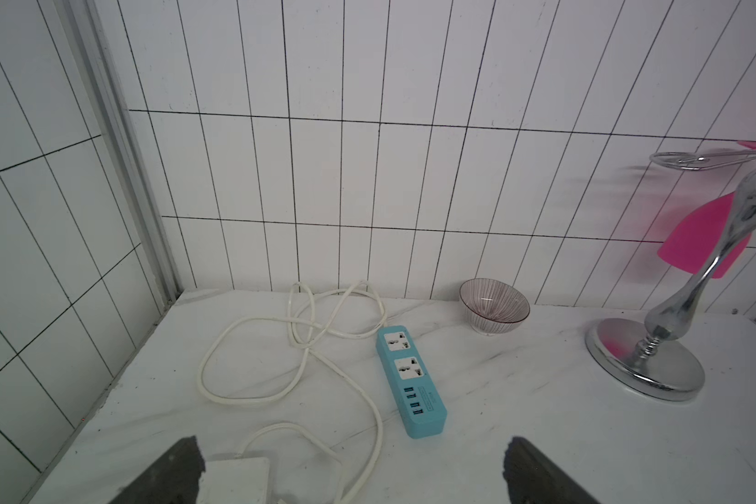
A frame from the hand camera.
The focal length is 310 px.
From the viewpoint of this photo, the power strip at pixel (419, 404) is 0.383 metres away.
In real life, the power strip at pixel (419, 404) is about 0.152 metres long.
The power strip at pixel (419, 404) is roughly 0.054 metres across.
